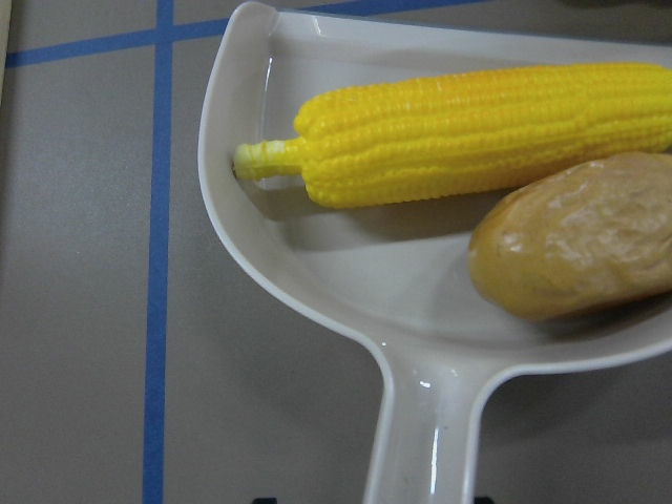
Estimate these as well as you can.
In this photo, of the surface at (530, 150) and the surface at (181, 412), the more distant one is the surface at (181, 412).
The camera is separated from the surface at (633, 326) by 17.9 centimetres.
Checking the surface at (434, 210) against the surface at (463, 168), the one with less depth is the surface at (463, 168).
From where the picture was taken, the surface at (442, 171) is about 19.3 centimetres away.
